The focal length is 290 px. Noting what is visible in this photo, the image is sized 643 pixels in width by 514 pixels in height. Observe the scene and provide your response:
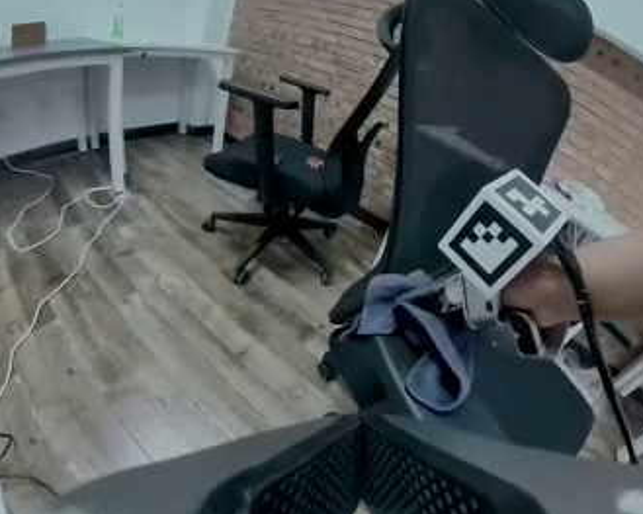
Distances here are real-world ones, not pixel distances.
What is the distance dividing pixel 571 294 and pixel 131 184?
193.0 centimetres

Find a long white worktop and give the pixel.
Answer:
[32,55]

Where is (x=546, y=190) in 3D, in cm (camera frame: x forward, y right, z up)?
(77.5, 70.8, 22.3)

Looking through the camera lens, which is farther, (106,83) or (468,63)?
(106,83)

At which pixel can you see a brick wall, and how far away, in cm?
(301,14), 154.6 cm

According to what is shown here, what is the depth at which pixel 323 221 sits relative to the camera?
4.969 feet

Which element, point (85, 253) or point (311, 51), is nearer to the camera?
point (85, 253)

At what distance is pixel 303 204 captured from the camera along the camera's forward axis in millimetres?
1058

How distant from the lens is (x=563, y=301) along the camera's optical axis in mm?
203

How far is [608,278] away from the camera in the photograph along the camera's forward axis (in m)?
0.166

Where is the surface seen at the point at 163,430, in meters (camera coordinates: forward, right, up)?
(0.686, -0.441, -0.464)

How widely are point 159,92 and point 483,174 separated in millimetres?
2393

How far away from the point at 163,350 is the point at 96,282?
0.424 m

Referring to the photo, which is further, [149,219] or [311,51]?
[311,51]

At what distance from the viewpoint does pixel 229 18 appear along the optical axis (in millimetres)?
1848

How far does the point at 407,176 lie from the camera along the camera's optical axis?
0.375 m

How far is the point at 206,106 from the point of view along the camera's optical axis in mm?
2189

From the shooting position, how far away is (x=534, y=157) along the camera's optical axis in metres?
0.504

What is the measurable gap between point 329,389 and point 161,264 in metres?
0.831
